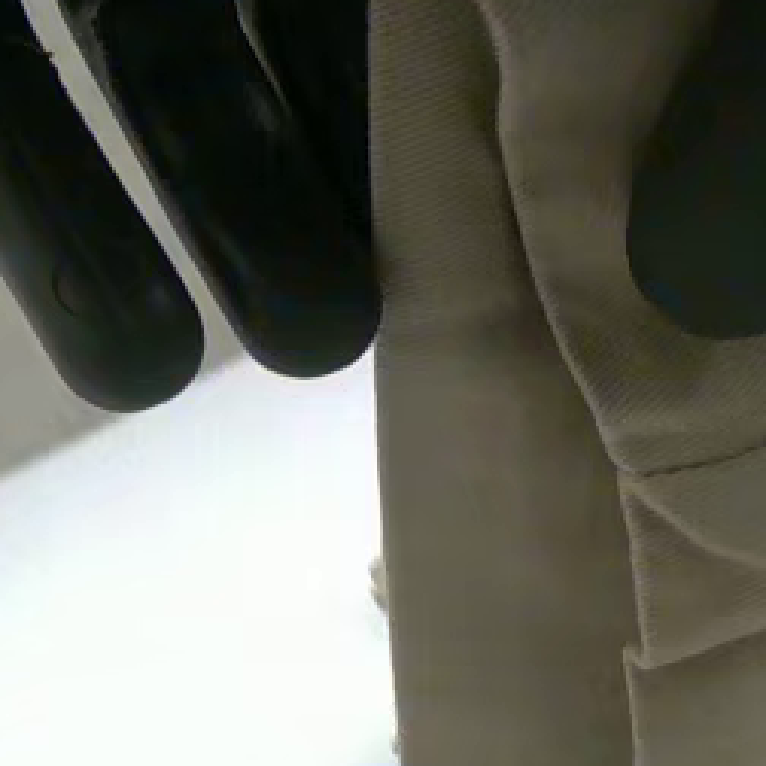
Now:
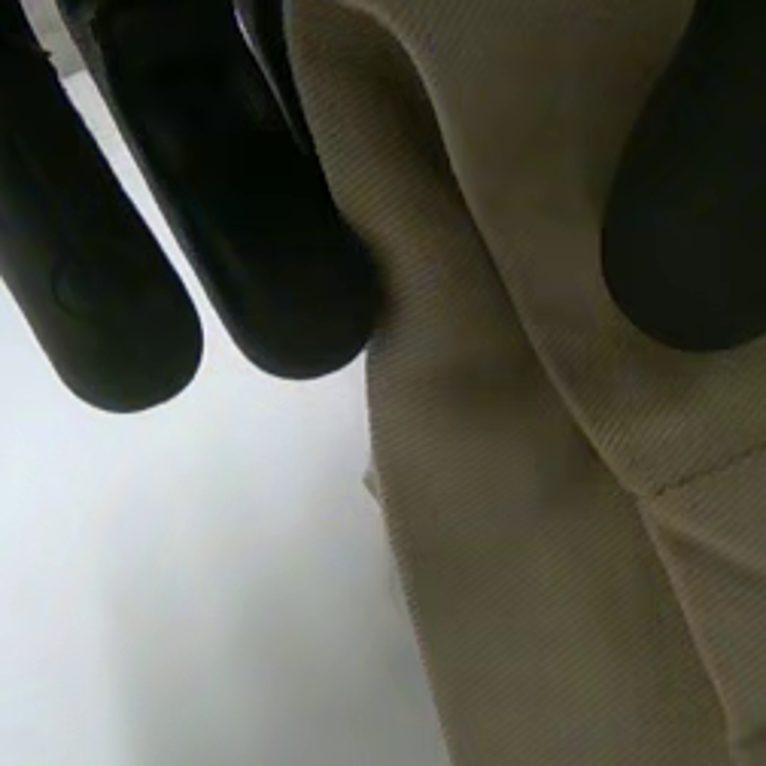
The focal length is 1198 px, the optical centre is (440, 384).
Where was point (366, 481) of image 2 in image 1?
[395, 761]
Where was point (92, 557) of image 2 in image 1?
out of view
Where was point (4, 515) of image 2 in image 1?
out of view
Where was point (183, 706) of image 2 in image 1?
out of view
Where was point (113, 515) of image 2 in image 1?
out of view
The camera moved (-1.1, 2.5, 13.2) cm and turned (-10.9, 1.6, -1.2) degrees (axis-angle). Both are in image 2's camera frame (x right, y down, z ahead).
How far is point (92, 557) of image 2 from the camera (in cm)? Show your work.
In image 1: out of view, so can't triangulate
Estimated depth ≈ 27.8 cm
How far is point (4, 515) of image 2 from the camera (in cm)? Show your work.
In image 1: out of view, so can't triangulate
Estimated depth ≈ 30.6 cm
